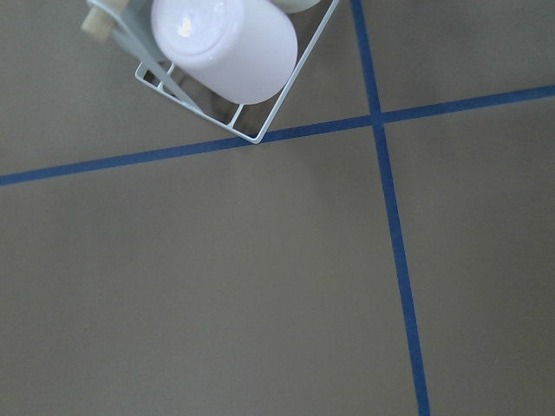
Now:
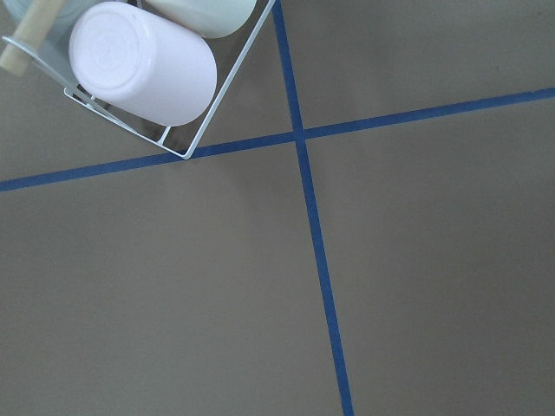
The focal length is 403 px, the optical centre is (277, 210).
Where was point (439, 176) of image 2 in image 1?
[535, 164]
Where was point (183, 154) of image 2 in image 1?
[253, 138]
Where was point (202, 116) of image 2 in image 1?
[275, 97]
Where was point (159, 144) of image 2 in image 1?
[230, 127]
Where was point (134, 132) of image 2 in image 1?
[204, 114]
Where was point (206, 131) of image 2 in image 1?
[277, 114]
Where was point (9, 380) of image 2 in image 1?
[74, 364]
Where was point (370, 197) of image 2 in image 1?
[455, 186]
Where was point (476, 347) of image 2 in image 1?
out of view
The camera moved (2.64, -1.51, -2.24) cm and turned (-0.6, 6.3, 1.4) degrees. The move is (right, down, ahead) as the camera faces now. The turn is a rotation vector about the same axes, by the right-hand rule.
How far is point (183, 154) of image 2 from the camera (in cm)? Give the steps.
Match in image 1: (253, 138)
Lens distortion: small
Corrected for the turn = (253, 138) rotated by (0.6, -6.3, -1.4) degrees = (206, 134)
Shift in x = 206 - 183 = 23 px
Pixels from centre = 206 - 277 = -71 px
Depth = (focal length * move right - pixels from centre * move ahead) / shift = (403 * 2.64 - (-71) * (-2.24)) / 23 = (1063.92 - 159.04) / 23 = 904.88 / 23 = 39.3 cm
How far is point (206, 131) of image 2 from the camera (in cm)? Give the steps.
Match in image 1: (277, 114)
Lens distortion: small
Corrected for the turn = (277, 114) rotated by (0.6, -6.3, -1.4) degrees = (230, 109)
Shift in x = 230 - 206 = 24 px
Pixels from centre = 230 - 277 = -47 px
Depth = (focal length * move right - pixels from centre * move ahead) / shift = (403 * 2.64 - (-47) * (-2.24)) / 24 = (1063.92 - 105.28) / 24 = 958.64 / 24 = 39.9 cm
